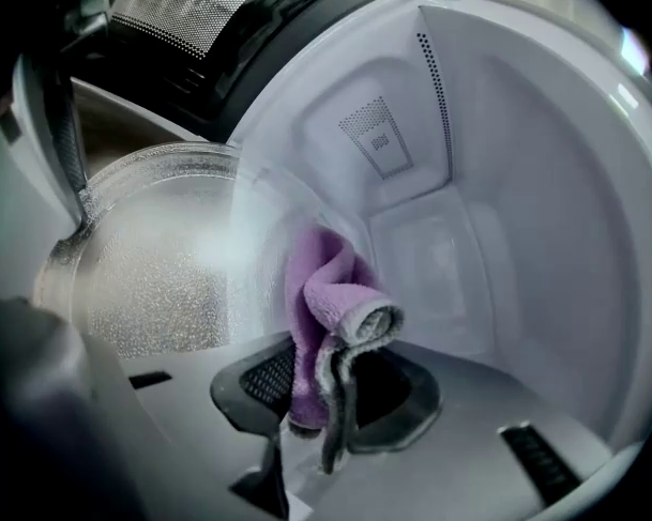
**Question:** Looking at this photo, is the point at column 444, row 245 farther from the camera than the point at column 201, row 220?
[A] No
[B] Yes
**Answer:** [B] Yes

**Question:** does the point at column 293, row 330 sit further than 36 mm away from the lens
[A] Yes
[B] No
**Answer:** [A] Yes

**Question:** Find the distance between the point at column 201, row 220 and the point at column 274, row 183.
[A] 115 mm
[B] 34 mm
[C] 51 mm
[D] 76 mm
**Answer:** [D] 76 mm

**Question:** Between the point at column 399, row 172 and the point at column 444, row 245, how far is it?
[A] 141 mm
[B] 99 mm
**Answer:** [A] 141 mm

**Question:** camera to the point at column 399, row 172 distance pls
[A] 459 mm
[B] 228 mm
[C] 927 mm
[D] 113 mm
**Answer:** [B] 228 mm

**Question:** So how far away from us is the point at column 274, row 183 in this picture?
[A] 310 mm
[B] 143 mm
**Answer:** [B] 143 mm

